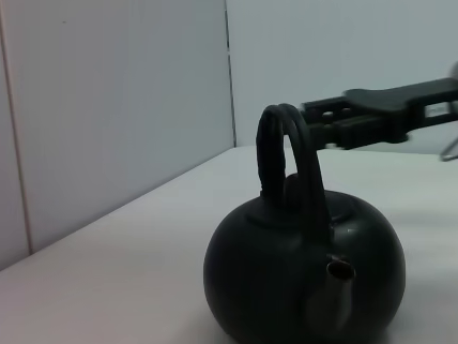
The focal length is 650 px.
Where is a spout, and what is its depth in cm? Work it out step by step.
Position in the image: (331, 304)
Edge pixels: (318, 291), (351, 308)
Apparent span = √((351 − 318)² + (308 − 291)²) = 37 px
Actual span ≈ 2.2 cm
Distance from the camera = focal length × actual span / apparent span = 650 × 2.2 / 37 = 38.6 cm
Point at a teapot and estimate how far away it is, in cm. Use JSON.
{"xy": [304, 266], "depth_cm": 38.0}
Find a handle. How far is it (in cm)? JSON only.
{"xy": [280, 121], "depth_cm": 42.7}
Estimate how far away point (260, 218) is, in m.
0.412
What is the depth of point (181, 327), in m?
0.462
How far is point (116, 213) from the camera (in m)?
0.713
